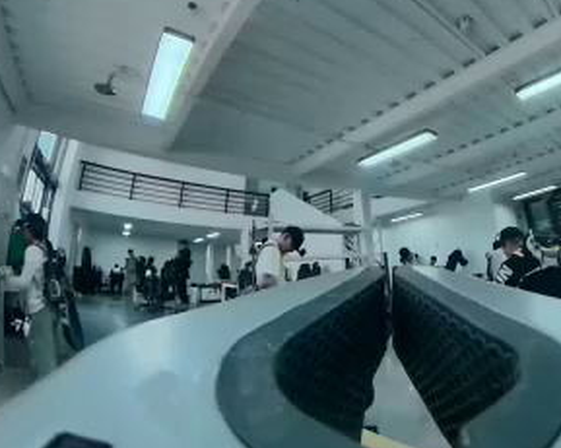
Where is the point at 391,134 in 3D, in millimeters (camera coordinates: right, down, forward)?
(1266, -1013, 3156)

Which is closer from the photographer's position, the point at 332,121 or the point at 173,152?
the point at 332,121

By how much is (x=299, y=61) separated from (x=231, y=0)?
793 mm

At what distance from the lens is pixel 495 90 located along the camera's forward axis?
2.16m

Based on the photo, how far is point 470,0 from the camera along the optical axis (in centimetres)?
125.1

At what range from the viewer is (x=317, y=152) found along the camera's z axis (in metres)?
3.93

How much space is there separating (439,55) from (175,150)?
3367mm

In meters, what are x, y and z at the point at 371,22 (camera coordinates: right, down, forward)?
(0.560, -1.373, 1.624)

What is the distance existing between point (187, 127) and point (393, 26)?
2.67 m

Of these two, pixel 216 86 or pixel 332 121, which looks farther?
pixel 332 121

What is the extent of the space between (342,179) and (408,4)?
9.442 ft

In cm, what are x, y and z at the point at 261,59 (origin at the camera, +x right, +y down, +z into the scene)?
(-22.4, -129.5, 217.9)

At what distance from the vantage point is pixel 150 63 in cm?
231.4

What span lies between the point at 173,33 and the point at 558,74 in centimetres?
283.3

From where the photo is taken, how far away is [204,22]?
180.5 cm

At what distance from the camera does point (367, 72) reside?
7.263ft

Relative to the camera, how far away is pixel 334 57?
2064mm

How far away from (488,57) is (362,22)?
1203 millimetres

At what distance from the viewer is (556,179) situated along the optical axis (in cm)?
313.5

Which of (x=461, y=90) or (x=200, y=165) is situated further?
(x=200, y=165)

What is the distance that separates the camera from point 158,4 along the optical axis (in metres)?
1.66
